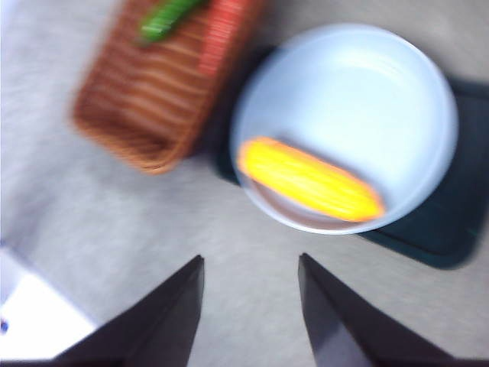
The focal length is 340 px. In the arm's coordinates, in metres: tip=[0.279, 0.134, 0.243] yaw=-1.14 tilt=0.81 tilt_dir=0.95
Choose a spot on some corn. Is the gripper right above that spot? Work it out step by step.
Corn: pixel (318, 185)
Where the gripper would land: (362, 283)
Offset right in the image ≈ -0.021 m
Offset up in the image ≈ 0.079 m
Image right, in the arm's axes = (cos(yaw), sin(yaw)) = (cos(-1.14), sin(-1.14)) = (0.418, -0.909)
Image up, in the arm's axes = (-sin(yaw), cos(yaw)) = (0.909, 0.418)
Move = offset right × image right + offset up × image up = -0.021 × (0.418, -0.909) + 0.079 × (0.909, 0.418) = (0.063, 0.052) m
Goal = tip + move = (0.279, 0.134) + (0.063, 0.052) = (0.342, 0.186) m
Distance to move = √(0.063² + 0.052²) = 0.082 m
Lined up (within 0.02 m)? 0.082 ≥ 0.02, so no
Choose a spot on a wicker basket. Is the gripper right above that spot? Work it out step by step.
Wicker basket: pixel (145, 101)
Where the gripper would land: (362, 283)
Offset right in the image ≈ -0.250 m
Offset up in the image ≈ 0.228 m
Image right, in the arm's axes = (cos(yaw), sin(yaw)) = (cos(-1.14), sin(-1.14)) = (0.418, -0.909)
Image up, in the arm's axes = (-sin(yaw), cos(yaw)) = (0.909, 0.418)
Move = offset right × image right + offset up × image up = -0.250 × (0.418, -0.909) + 0.228 × (0.909, 0.418) = (0.103, 0.323) m
Goal = tip + move = (0.279, 0.134) + (0.103, 0.323) = (0.382, 0.457) m
Distance to move = √(0.103² + 0.323²) = 0.339 m
Lined up (within 0.02 m)? 0.339 ≥ 0.02, so no
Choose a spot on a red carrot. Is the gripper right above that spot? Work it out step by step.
Red carrot: pixel (226, 11)
Where the gripper would land: (362, 283)
Offset right in the image ≈ -0.102 m
Offset up in the image ≈ 0.272 m
Image right, in the arm's axes = (cos(yaw), sin(yaw)) = (cos(-1.14), sin(-1.14)) = (0.418, -0.909)
Image up, in the arm's axes = (-sin(yaw), cos(yaw)) = (0.909, 0.418)
Move = offset right × image right + offset up × image up = -0.102 × (0.418, -0.909) + 0.272 × (0.909, 0.418) = (0.205, 0.206) m
Goal = tip + move = (0.279, 0.134) + (0.205, 0.206) = (0.484, 0.340) m
Distance to move = √(0.205² + 0.206²) = 0.291 m
Lined up (within 0.02 m)? 0.291 ≥ 0.02, so no
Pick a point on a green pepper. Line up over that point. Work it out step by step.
Green pepper: pixel (169, 13)
Where the gripper would land: (362, 283)
Offset right in the image ≈ -0.194 m
Offset up in the image ≈ 0.320 m
Image right, in the arm's axes = (cos(yaw), sin(yaw)) = (cos(-1.14), sin(-1.14)) = (0.418, -0.909)
Image up, in the arm's axes = (-sin(yaw), cos(yaw)) = (0.909, 0.418)
Move = offset right × image right + offset up × image up = -0.194 × (0.418, -0.909) + 0.320 × (0.909, 0.418) = (0.210, 0.310) m
Goal = tip + move = (0.279, 0.134) + (0.210, 0.310) = (0.489, 0.444) m
Distance to move = √(0.210² + 0.310²) = 0.374 m
Lined up before the move (within 0.02 m)? 0.374 ≥ 0.02, so no
